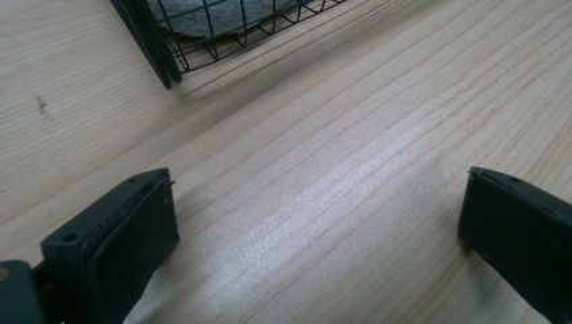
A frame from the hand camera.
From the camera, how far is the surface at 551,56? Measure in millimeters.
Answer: 132 millimeters or so.
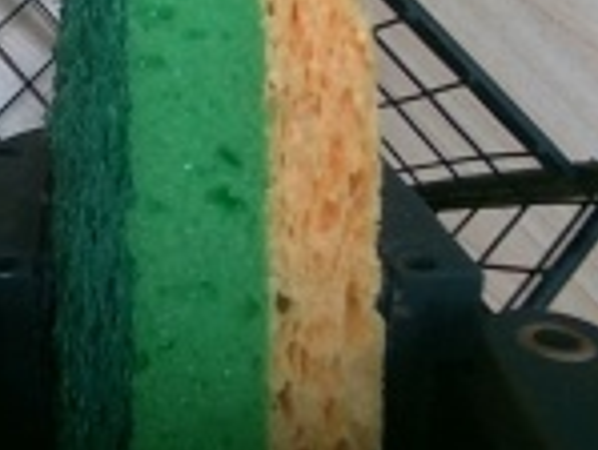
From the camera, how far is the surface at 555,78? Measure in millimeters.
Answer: 222 millimeters or so.
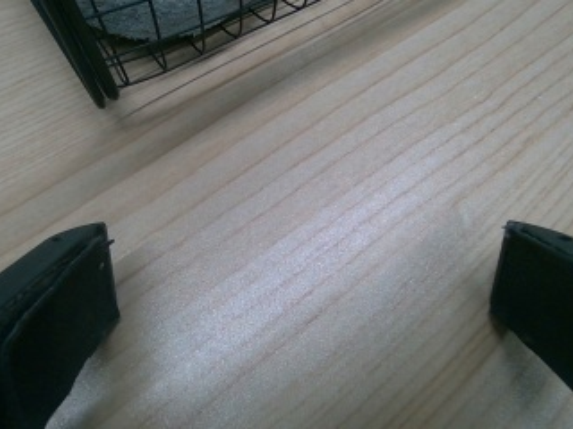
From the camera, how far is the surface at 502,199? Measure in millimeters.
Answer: 115 millimeters or so.
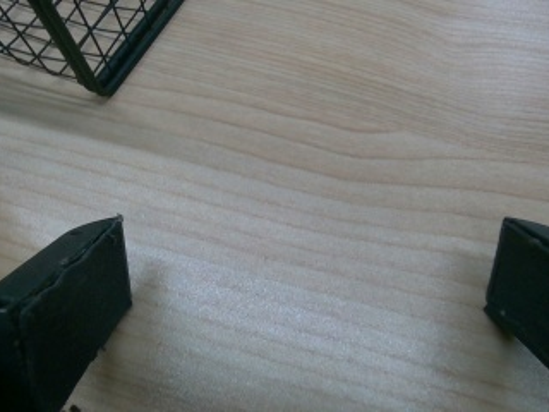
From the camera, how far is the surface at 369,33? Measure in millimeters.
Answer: 141 millimeters or so.
